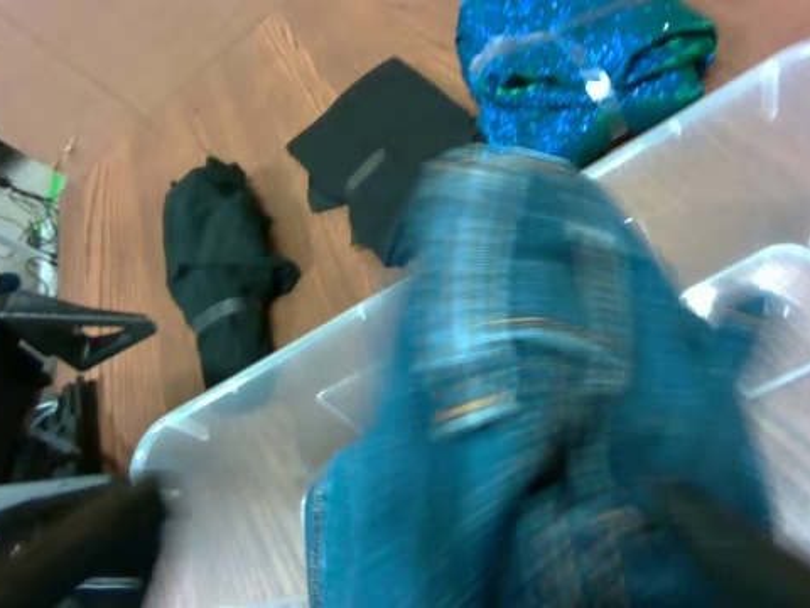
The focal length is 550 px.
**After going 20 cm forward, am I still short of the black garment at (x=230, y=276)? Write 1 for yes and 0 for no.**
1

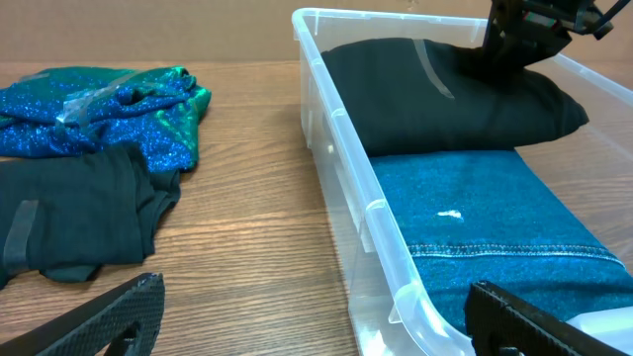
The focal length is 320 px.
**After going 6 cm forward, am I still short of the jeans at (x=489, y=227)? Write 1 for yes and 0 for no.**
1

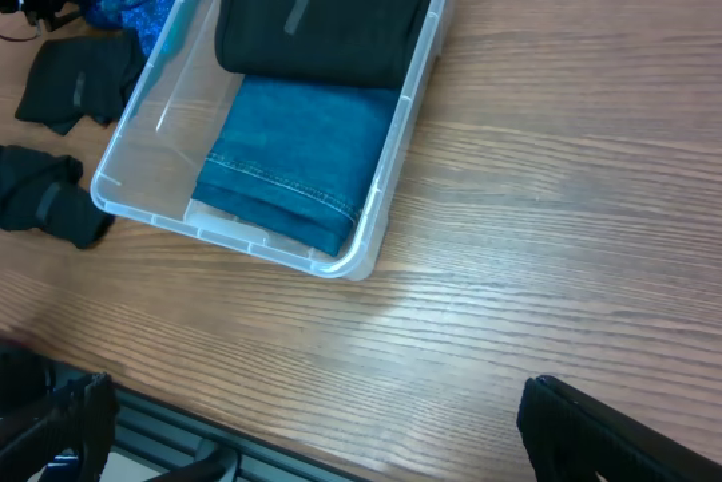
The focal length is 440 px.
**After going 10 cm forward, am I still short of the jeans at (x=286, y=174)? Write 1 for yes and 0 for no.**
1

